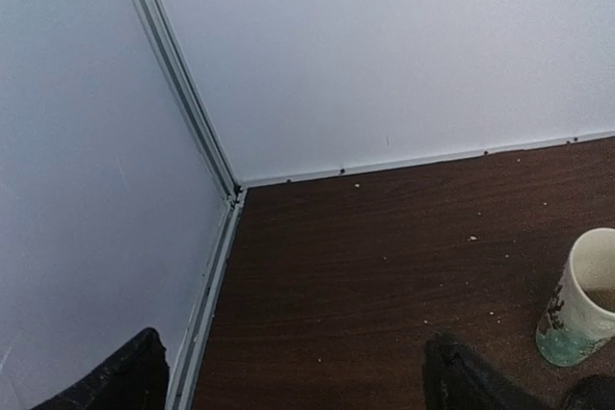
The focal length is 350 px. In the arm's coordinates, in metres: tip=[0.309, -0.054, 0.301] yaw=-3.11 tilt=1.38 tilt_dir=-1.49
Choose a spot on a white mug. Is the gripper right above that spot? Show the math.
White mug: pixel (577, 324)
Where the gripper would land: below the image
Gap right in the image ≈ 0.206 m
Gap up in the image ≈ 0.054 m
Image right, in the arm's axes = (cos(yaw), sin(yaw)) = (cos(-3.11), sin(-3.11)) = (-1.000, -0.032)
Image up, in the arm's axes = (-sin(yaw), cos(yaw)) = (0.032, -1.000)
Move = gap right × image right + gap up × image up = 0.206 × (-1.000, -0.032) + 0.054 × (0.032, -1.000) = (-0.204, -0.061) m
Goal = tip + move = (0.309, -0.054) + (-0.204, -0.061) = (0.105, -0.115) m
Length of the move = √((-0.204)² + (-0.061)²) = 0.213 m
Lined up (within 0.02 m)? 0.213 ≥ 0.02, so no
